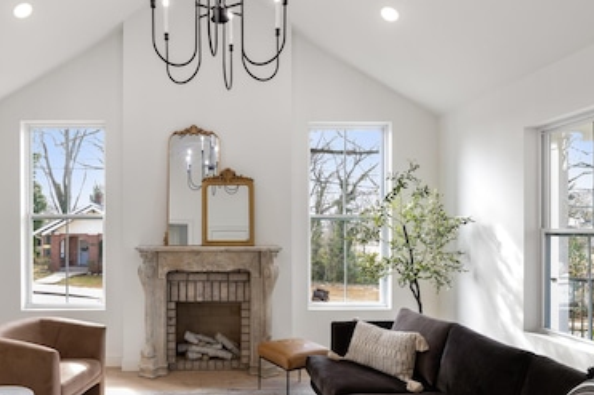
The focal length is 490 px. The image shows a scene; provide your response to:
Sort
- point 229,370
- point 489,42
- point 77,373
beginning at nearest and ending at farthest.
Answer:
point 77,373 < point 489,42 < point 229,370

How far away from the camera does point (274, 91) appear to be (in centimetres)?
489

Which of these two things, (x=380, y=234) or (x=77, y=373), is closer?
(x=77, y=373)

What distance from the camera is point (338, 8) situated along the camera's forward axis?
14.2 ft

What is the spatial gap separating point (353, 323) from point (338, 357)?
317 millimetres

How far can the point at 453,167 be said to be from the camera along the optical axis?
5.08 metres

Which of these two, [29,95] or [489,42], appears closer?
[489,42]

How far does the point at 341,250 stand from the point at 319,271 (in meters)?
0.32

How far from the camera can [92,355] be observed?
10.6ft

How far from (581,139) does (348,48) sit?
2094 millimetres

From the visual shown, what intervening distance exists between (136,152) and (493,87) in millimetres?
3154

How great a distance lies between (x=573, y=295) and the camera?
378 centimetres

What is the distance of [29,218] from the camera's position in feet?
15.2

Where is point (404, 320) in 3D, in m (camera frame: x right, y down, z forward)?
(0.74, 0.88, 3.57)

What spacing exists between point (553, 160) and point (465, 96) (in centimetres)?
104

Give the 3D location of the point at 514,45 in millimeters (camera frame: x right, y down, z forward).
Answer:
(1453, -1026, 3755)

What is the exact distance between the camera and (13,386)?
2.45 m

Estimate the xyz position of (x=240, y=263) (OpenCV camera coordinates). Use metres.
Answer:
(-0.54, 0.63, 4.56)

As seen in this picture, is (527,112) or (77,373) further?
(527,112)

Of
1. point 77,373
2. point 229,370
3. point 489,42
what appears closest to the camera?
point 77,373

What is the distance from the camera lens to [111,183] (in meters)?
4.68

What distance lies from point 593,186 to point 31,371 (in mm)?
3776

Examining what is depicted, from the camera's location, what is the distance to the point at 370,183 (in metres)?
5.32
